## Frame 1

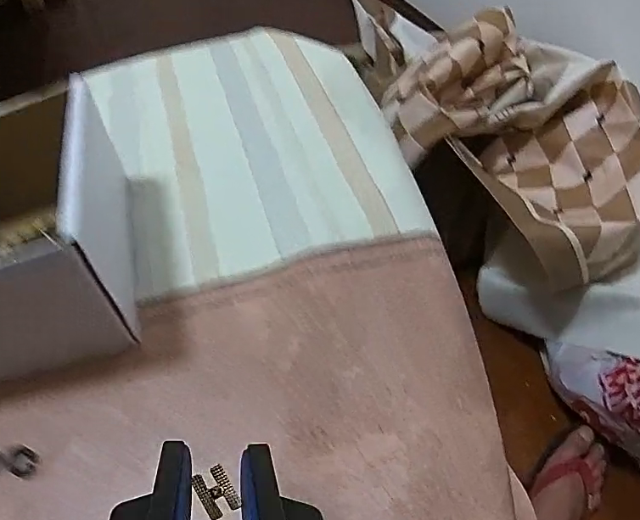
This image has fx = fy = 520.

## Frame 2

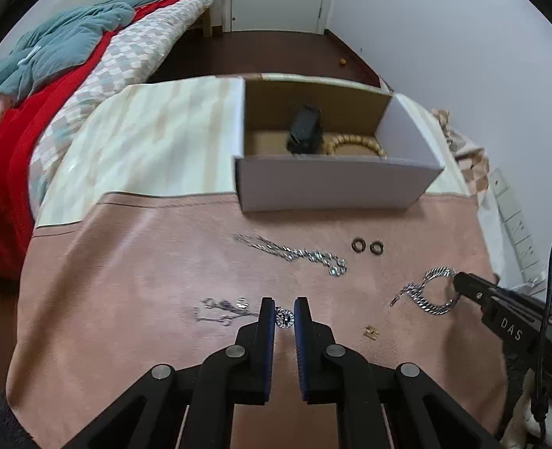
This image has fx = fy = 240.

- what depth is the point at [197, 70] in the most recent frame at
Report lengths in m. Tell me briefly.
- Looks like 1.189 metres.
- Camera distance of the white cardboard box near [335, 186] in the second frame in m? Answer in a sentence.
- The white cardboard box near [335, 186] in the second frame sits about 0.191 metres away.
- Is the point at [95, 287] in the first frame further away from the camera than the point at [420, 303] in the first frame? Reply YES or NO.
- NO
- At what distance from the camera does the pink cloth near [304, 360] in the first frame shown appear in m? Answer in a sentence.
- Its depth is about 0.202 metres.
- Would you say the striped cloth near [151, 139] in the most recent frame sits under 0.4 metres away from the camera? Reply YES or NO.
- YES
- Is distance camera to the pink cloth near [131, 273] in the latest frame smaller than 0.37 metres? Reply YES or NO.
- YES
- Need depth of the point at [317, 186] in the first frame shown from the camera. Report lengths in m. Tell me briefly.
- Looks like 0.264 metres.
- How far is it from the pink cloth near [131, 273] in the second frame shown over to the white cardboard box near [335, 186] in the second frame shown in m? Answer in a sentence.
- It comes to 0.186 metres.
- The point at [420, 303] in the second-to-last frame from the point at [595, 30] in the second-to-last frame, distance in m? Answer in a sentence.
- It comes to 0.709 metres.
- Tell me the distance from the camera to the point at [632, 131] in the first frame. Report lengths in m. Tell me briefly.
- 0.542 metres, roughly.
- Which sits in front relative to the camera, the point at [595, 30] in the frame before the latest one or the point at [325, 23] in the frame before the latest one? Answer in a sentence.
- That's the point at [595, 30] in the frame before the latest one.
